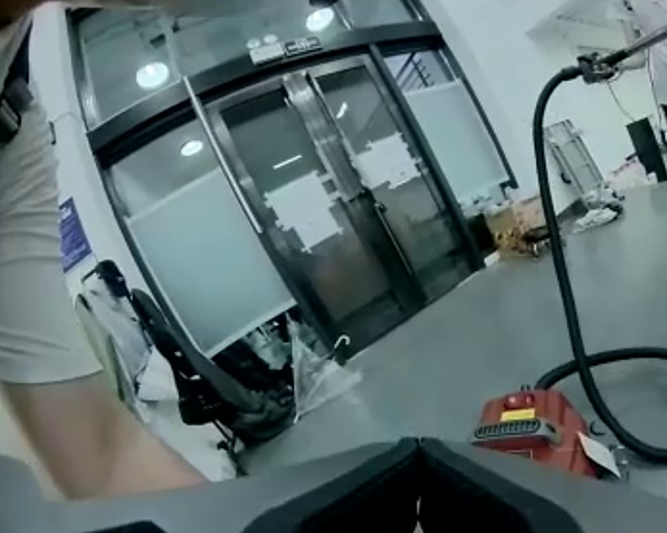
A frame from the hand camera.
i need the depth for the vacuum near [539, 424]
311 mm.
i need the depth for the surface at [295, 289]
2362 mm.
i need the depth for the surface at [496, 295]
1863 mm.
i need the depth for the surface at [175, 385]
1585 mm.
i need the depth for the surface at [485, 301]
1904 mm.
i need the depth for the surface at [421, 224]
2537 mm.
